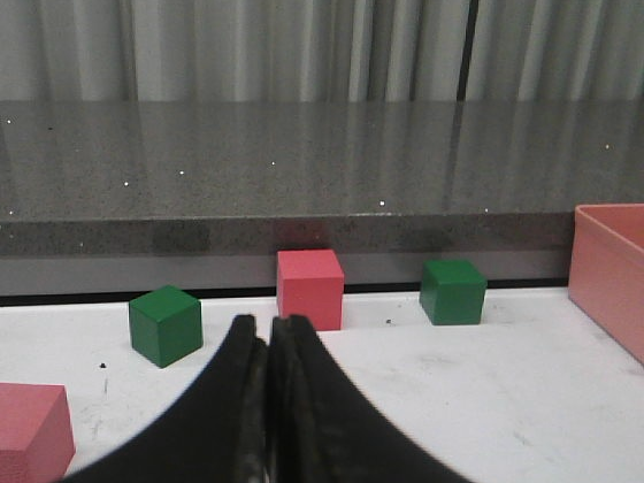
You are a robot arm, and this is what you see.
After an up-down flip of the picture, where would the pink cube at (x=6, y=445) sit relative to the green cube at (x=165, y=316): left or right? left
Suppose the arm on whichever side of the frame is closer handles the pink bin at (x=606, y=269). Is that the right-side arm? yes
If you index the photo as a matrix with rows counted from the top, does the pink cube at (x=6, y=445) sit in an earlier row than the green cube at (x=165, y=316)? no
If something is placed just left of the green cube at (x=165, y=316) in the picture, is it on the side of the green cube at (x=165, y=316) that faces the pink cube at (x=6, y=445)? yes
